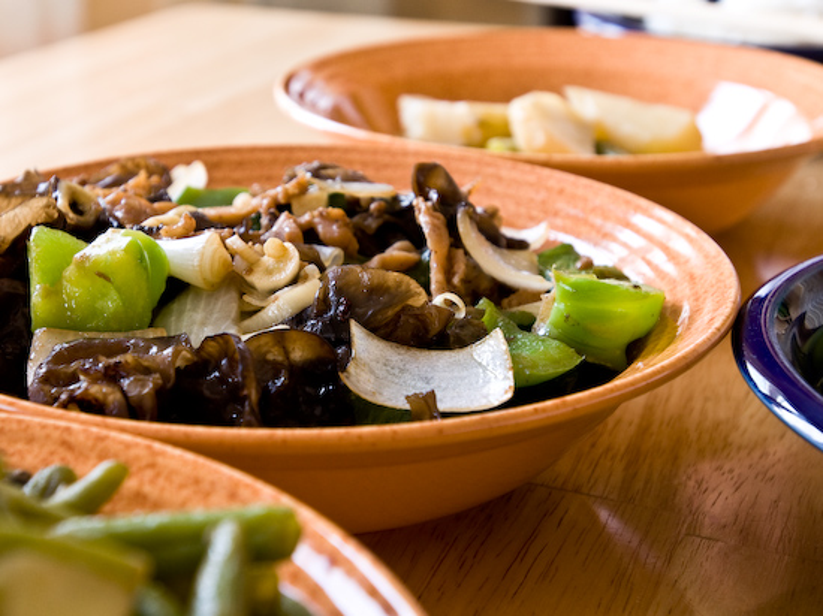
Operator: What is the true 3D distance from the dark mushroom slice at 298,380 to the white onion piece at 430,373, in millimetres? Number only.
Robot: 37
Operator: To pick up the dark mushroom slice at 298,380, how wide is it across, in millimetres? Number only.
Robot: 30
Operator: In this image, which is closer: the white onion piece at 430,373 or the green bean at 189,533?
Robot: green bean
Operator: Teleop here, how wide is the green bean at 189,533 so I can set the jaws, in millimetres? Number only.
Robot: 11
